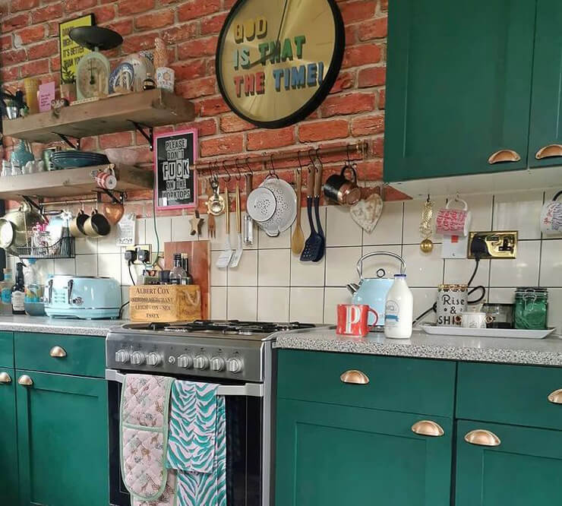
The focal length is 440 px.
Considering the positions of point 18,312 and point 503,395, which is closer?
point 503,395

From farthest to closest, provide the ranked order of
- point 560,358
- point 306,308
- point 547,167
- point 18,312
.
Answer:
point 18,312
point 306,308
point 547,167
point 560,358

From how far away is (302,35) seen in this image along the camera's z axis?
1.83 metres

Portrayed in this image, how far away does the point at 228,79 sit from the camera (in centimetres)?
201

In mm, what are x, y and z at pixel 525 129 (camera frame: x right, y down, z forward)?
(704, -355, 1271)

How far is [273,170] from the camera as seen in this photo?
1.95 m

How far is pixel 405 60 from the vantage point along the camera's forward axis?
1427 mm

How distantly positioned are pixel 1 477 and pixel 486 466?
191 cm

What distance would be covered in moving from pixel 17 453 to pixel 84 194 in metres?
1.28

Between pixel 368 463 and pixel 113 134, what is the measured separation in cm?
198

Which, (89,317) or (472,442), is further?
(89,317)

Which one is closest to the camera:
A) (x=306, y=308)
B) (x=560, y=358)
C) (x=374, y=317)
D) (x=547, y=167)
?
(x=560, y=358)

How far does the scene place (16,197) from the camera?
8.27 feet

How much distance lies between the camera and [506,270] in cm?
157

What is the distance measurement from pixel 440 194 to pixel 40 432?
1.83 metres

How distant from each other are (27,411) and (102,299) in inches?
21.7

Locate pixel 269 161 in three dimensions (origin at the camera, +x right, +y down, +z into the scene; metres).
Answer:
(-0.05, -0.40, 1.94)

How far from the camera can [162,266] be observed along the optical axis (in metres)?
2.20

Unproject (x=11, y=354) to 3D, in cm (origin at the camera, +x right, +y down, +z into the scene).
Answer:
(-112, 42, 185)

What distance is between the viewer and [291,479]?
1.34 m

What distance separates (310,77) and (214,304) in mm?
1087

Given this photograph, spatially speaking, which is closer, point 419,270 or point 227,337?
point 227,337

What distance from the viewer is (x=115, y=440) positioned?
5.33 ft
